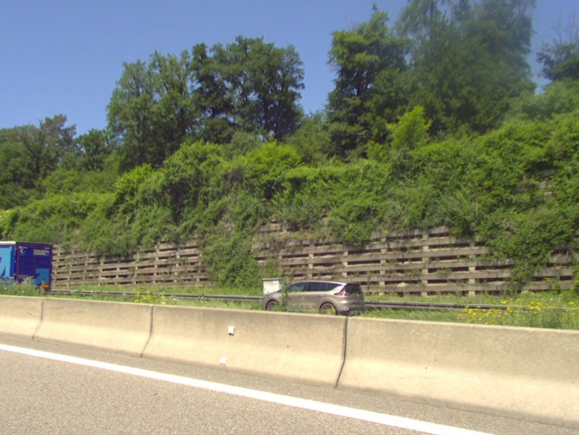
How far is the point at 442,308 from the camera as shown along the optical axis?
24.9 meters

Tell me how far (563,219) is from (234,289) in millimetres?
19441

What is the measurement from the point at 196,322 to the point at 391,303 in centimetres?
1431

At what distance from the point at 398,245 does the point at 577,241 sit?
8474 millimetres

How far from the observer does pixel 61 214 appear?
52665mm

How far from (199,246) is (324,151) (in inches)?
1290

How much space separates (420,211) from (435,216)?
805 mm

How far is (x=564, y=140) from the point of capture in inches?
1101

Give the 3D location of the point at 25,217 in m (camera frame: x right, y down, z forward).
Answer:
(-27.35, -0.04, 55.38)

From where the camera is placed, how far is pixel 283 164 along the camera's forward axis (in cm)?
3805

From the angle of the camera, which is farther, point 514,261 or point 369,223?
point 369,223

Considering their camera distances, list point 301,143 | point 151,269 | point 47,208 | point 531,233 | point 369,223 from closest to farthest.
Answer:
point 531,233
point 369,223
point 151,269
point 47,208
point 301,143

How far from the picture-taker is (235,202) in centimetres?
3975

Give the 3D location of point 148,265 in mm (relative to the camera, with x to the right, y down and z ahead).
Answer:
(-11200, 3708, 43054)

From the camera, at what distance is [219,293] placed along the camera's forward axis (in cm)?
3485

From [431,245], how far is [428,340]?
25.1 m

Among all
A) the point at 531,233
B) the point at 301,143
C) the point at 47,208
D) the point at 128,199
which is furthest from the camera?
the point at 301,143

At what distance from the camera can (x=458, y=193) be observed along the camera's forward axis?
99.5 feet

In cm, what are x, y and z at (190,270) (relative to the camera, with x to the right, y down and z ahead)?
(-734, 376, 4023)

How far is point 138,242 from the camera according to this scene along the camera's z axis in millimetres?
44391

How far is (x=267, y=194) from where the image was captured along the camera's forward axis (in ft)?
124

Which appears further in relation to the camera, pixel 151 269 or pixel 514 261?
pixel 151 269

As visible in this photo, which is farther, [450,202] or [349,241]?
[349,241]
